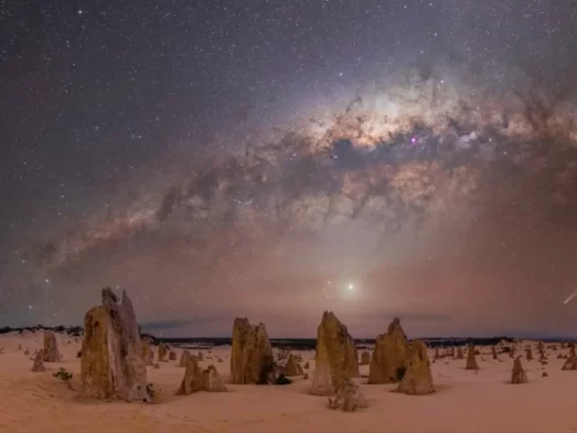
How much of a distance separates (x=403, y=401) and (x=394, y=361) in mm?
5923

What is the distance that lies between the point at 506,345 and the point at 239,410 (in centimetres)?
6782

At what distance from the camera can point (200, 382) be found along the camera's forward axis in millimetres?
22607

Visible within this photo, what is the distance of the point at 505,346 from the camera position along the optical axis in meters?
76.2

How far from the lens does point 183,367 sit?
119 ft

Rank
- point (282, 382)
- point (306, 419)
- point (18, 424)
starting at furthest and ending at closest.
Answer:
point (282, 382) → point (306, 419) → point (18, 424)

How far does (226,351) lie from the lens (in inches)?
3005

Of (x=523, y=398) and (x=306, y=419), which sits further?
(x=523, y=398)

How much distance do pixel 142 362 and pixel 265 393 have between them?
524 cm

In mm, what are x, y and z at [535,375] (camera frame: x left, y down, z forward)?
(-13510, 8663, 32605)

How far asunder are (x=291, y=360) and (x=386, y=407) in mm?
12168

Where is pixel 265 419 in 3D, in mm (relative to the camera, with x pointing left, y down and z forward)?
(689, 6080, 18044)

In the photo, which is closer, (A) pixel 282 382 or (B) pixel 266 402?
(B) pixel 266 402

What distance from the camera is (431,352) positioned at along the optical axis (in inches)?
2771

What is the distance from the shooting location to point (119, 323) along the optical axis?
67.5 ft

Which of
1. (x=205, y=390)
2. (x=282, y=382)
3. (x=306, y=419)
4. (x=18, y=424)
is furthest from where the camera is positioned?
(x=282, y=382)

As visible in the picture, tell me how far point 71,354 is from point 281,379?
26361 millimetres

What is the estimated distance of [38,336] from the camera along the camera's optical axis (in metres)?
71.1

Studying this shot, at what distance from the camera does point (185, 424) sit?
16660 millimetres

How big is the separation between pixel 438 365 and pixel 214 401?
88.4 ft

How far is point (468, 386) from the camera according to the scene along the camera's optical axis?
26.6 meters

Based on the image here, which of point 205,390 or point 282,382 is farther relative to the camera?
point 282,382

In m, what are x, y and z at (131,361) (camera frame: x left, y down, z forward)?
(5.27, 4.89, 20.33)
